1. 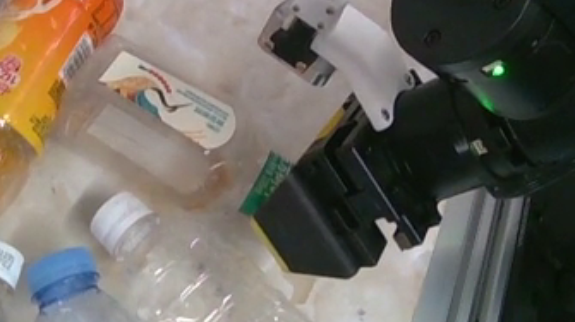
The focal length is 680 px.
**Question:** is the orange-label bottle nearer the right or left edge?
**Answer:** left

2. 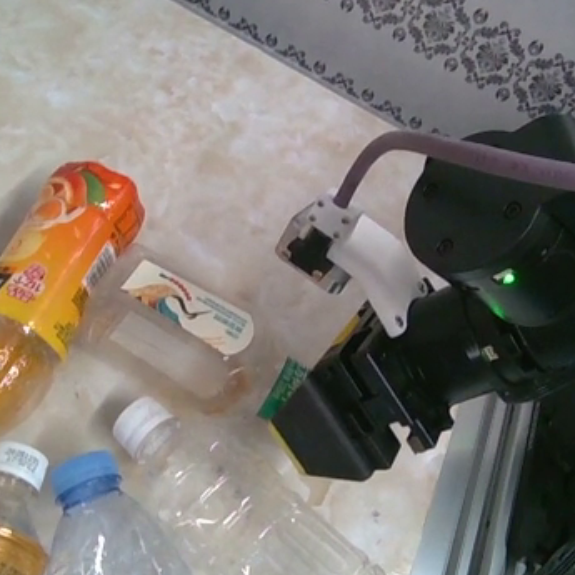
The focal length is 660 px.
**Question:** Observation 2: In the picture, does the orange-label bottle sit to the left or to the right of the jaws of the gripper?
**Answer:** left

